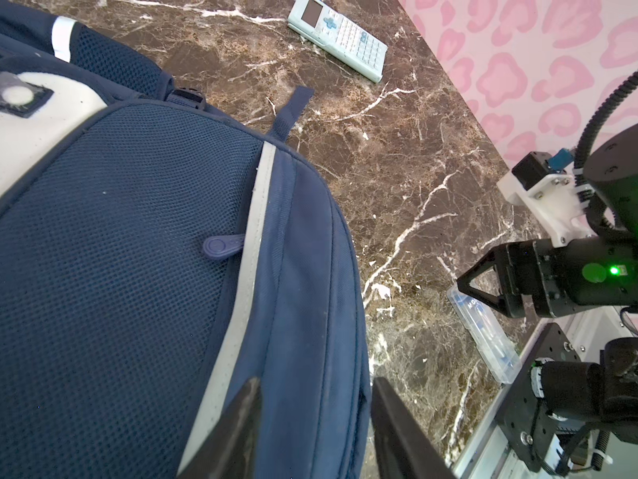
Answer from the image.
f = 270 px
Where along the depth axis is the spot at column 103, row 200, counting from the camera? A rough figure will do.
14 cm
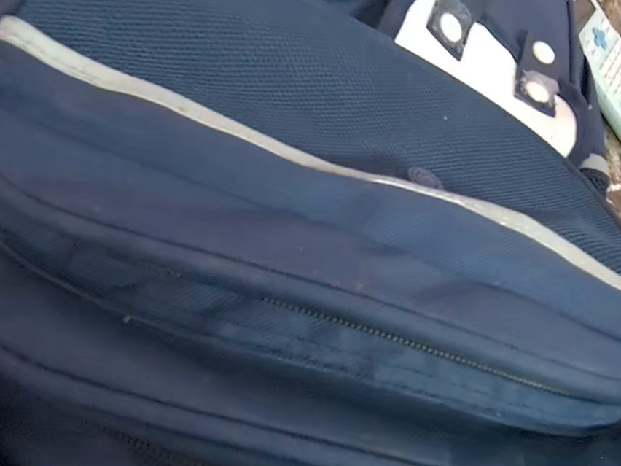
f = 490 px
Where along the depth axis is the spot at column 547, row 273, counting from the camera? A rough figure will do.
16 cm
